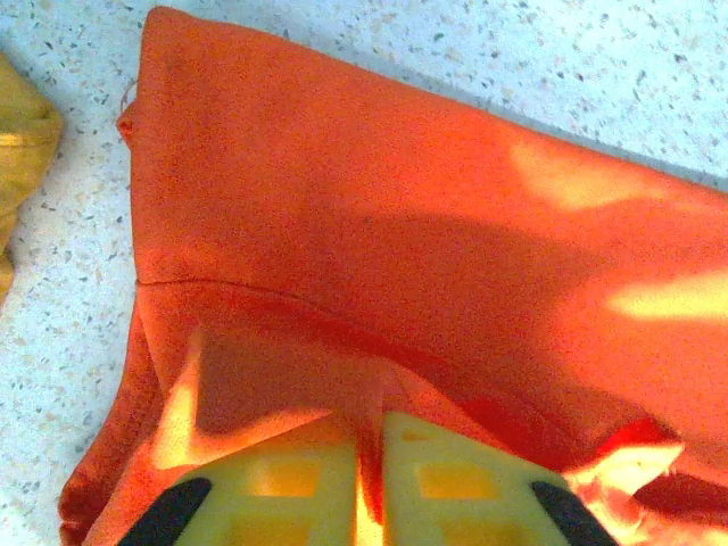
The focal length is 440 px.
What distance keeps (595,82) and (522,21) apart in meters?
0.039

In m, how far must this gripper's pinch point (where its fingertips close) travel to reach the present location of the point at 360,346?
0.077

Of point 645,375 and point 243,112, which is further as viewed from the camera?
point 645,375

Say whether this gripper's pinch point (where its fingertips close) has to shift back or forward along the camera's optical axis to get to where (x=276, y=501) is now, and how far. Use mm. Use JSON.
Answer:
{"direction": "back", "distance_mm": 32}

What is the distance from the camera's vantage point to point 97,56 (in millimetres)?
160

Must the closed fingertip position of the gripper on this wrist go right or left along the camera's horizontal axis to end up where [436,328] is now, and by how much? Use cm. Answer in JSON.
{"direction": "right", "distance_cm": 2.7}

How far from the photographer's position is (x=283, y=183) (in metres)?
0.164

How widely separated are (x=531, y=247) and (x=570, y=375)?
5.6cm

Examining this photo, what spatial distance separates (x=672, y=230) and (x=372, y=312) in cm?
12.7

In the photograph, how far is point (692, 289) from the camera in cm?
18.2

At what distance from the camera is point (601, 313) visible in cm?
18.1

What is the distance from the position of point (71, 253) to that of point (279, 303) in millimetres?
79

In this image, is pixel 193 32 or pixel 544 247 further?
pixel 544 247

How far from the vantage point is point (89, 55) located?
6.28 inches

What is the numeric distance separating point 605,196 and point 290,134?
0.413ft

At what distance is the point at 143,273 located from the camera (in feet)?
0.521

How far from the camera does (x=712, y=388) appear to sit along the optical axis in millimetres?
188

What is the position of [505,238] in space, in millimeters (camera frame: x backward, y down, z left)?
(-175, -14, -56)

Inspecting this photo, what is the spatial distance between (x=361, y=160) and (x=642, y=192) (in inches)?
4.49

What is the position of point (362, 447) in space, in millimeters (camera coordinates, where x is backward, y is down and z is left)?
(-76, 30, 0)

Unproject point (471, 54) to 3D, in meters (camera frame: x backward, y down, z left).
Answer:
(-0.173, -0.086, -0.042)

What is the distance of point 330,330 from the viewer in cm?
16.8

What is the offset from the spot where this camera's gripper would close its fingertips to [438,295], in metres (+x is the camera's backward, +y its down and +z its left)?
(-0.081, -0.025, -0.028)

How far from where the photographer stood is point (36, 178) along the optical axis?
5.80 inches
